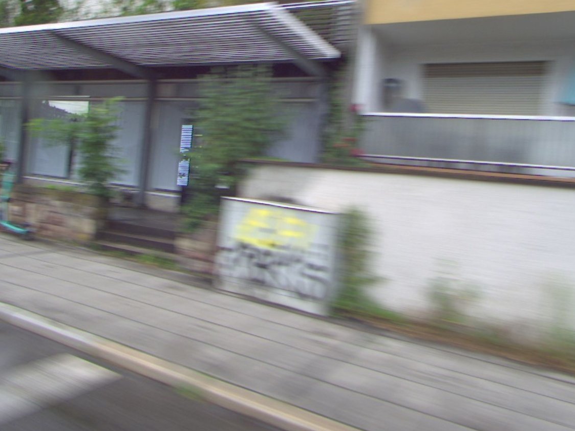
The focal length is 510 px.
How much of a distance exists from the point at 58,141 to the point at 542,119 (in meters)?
7.71

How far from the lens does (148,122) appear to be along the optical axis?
11.4m

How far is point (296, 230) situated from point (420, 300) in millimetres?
1590

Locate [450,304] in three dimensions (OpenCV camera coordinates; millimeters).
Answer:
(1781, 933, 5582)

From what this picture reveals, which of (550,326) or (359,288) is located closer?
(550,326)

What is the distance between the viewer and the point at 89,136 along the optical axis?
796cm

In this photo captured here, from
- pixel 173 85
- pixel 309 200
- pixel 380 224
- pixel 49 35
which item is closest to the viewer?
pixel 380 224

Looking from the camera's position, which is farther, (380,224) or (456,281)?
(380,224)

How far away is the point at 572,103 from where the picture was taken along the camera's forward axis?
28.6ft

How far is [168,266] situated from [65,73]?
826 cm

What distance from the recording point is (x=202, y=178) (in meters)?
7.24

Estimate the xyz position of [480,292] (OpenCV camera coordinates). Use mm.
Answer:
(2051, 783, 5433)

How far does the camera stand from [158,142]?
38.7ft

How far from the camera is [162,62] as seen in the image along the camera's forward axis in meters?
10.6

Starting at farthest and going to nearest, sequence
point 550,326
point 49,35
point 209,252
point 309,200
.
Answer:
point 49,35, point 209,252, point 309,200, point 550,326

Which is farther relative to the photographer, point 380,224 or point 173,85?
point 173,85

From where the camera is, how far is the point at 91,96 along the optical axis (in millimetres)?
12925

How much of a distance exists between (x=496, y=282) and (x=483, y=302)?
24 cm

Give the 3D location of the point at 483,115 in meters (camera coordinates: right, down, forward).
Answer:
(3.29, -1.61, 8.47)

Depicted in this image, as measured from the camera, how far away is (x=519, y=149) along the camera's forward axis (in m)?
8.28

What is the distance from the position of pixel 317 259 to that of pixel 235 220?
1.21 m

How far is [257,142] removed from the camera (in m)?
7.04

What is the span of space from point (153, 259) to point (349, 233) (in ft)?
10.1
